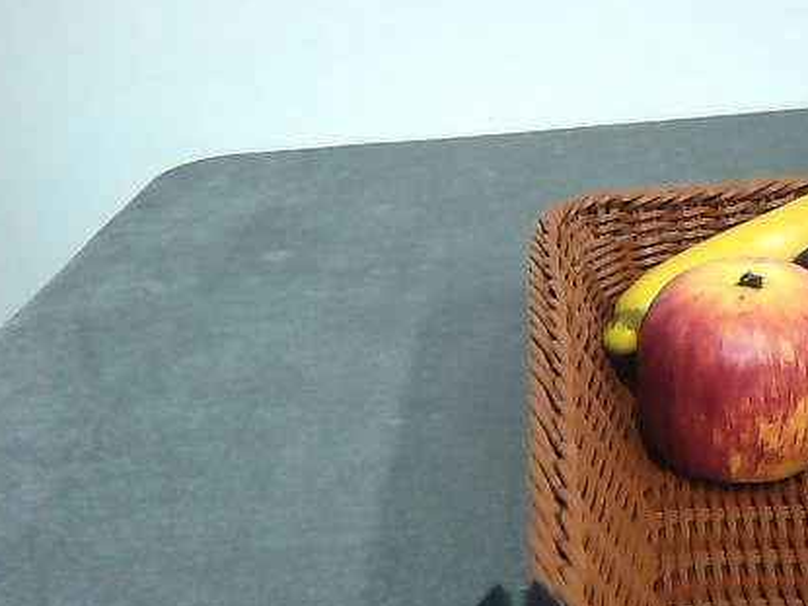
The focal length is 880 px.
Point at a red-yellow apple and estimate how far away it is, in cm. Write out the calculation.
Location: (744, 338)
Endpoints: (743, 258), (743, 482)
Span in the image = 482 − 258 = 224 px
True span ≈ 7.4 cm
Distance from the camera = focal length × true span ÷ span in the image = 880 × 7.4 ÷ 224 = 29.1 cm
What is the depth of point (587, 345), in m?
0.32
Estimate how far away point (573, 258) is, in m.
0.37
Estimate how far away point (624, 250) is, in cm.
39.9
